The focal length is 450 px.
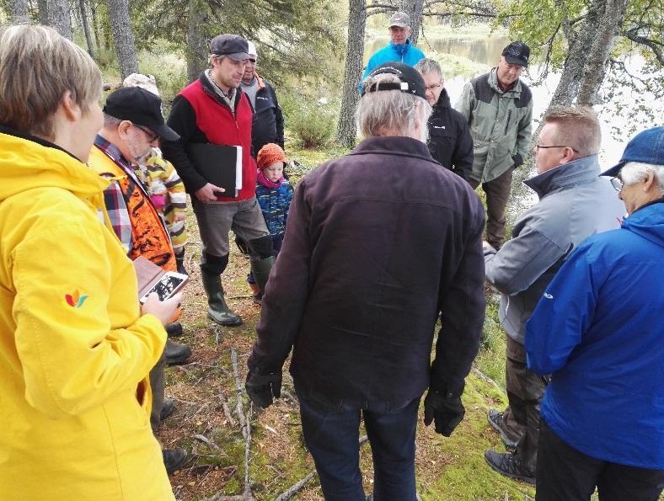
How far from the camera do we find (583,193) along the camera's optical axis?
2.45 metres

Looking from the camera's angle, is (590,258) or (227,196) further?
(227,196)

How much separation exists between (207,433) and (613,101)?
11915 mm

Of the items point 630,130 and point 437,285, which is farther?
point 630,130

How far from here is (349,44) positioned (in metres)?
10.2

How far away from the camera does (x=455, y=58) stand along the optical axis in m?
29.3

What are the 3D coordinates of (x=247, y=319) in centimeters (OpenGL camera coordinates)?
(-81, -66, -433)

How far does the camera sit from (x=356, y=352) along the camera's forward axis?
6.14 feet

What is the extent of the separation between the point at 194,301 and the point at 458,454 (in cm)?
291

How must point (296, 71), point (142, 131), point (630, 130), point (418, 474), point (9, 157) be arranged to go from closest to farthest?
point (9, 157) → point (142, 131) → point (418, 474) → point (630, 130) → point (296, 71)

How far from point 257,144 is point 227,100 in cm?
158

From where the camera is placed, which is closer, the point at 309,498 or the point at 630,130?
the point at 309,498

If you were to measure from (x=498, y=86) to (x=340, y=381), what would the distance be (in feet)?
15.1

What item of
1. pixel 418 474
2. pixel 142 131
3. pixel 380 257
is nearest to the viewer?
pixel 380 257

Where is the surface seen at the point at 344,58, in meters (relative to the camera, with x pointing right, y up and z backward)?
(0.38, 5.97, -14.08)

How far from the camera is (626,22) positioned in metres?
8.29

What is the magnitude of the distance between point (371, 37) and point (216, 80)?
134 feet

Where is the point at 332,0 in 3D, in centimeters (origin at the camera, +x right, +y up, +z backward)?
(1, 756, -1370)

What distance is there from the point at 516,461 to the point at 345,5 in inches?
1097

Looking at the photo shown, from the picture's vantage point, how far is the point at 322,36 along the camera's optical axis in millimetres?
12953

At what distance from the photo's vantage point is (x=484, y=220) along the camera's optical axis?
74.6 inches

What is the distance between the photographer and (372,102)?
6.05 feet

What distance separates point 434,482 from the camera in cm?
285
